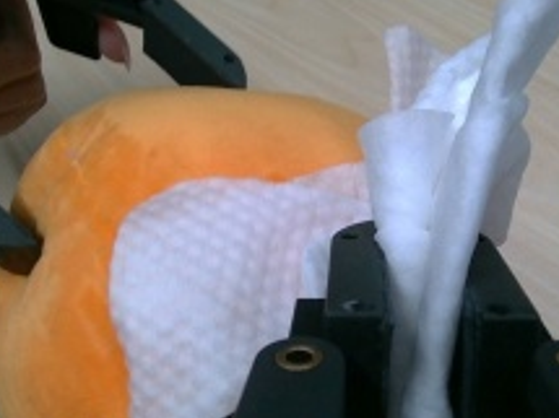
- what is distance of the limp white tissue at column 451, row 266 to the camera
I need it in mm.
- 82 mm.
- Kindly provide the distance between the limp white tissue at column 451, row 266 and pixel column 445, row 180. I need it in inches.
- 0.6 in.
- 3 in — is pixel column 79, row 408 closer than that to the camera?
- No.
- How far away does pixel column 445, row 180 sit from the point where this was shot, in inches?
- 3.5 in.
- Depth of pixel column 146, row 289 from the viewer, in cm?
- 11.9 cm.
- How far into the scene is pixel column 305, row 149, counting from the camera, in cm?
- 12.6 cm.
